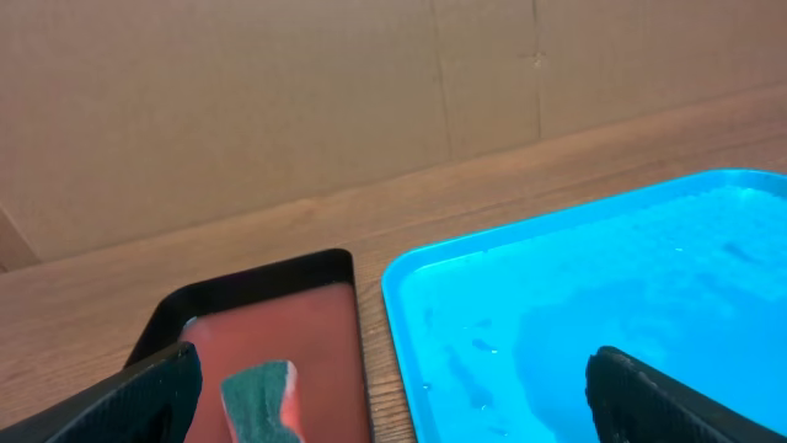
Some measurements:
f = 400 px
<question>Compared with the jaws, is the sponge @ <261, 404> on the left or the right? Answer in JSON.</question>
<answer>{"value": "left"}</answer>
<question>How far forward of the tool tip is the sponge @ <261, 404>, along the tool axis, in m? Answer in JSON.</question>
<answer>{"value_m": 0.116}</answer>
